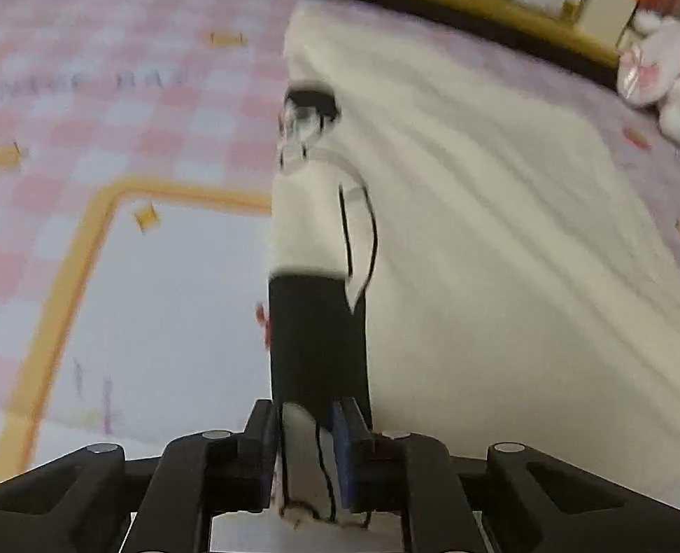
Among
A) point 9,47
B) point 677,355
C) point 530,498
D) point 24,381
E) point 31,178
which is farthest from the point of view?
point 9,47

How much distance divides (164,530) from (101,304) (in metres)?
0.164

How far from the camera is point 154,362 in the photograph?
19.5cm

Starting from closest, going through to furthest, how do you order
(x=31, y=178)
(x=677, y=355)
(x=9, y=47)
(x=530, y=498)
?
(x=530, y=498) → (x=677, y=355) → (x=31, y=178) → (x=9, y=47)

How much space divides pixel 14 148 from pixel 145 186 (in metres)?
0.097

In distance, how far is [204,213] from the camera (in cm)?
25.9

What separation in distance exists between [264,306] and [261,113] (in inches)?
6.57

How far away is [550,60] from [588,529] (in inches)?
23.64

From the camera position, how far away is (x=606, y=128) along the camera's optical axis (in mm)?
480

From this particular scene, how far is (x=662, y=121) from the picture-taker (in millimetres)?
479

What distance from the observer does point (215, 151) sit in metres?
0.298

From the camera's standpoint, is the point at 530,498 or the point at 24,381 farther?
the point at 24,381

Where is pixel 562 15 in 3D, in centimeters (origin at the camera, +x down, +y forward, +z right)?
(-31.4, 53.5, 27.3)

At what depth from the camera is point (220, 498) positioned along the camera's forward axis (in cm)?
9.6

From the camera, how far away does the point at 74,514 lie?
0.211 ft

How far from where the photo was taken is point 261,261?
0.799 ft

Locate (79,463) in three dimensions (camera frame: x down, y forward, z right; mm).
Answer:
(34, 81, -47)

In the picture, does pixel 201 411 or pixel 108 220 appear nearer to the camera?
pixel 201 411

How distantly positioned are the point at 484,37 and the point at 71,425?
561 millimetres

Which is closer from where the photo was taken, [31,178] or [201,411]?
[201,411]

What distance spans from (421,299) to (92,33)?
1.249 ft

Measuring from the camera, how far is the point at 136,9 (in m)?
0.441

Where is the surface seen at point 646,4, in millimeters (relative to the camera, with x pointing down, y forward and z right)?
(-341, 512, 392)
